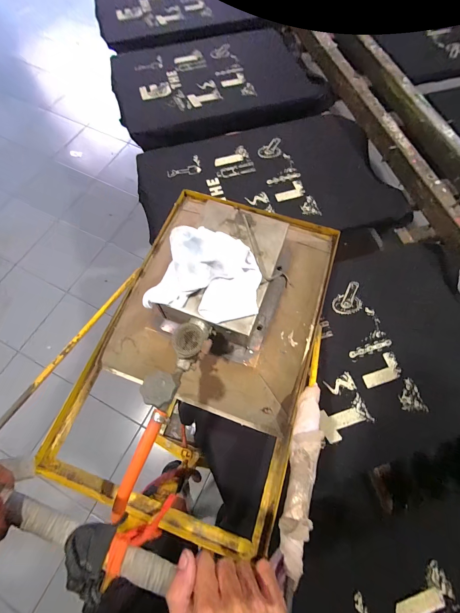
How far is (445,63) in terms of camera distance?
0.943 meters

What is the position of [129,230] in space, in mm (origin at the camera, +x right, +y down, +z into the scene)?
(-595, -453, 1606)

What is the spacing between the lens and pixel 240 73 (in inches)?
33.58

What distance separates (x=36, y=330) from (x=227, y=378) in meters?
1.431

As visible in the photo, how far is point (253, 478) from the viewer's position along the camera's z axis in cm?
46.8

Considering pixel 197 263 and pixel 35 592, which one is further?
pixel 35 592

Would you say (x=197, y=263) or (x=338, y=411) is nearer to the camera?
(x=197, y=263)

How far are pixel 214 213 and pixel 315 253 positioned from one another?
8.90 inches

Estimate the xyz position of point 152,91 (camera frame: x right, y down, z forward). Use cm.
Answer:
(-23.6, -65.3, 82.3)

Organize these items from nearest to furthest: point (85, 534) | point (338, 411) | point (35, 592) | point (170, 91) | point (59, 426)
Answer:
point (85, 534)
point (59, 426)
point (338, 411)
point (170, 91)
point (35, 592)

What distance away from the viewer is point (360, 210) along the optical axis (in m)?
0.782

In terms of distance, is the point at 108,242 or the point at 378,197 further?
the point at 108,242

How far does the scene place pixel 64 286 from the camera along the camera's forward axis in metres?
1.495

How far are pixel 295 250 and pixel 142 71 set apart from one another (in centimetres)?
81.5

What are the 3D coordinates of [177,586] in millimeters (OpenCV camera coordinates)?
(-48, 254, 245)

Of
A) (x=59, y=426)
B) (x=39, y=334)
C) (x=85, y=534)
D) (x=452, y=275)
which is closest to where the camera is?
(x=85, y=534)

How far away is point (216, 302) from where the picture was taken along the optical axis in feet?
1.270

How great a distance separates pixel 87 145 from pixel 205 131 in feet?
4.967

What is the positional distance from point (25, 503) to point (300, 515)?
296 mm

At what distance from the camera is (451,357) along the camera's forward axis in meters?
0.652

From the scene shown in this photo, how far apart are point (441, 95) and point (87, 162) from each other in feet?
6.264

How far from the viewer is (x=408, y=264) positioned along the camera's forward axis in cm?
72.9

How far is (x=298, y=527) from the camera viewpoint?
301mm
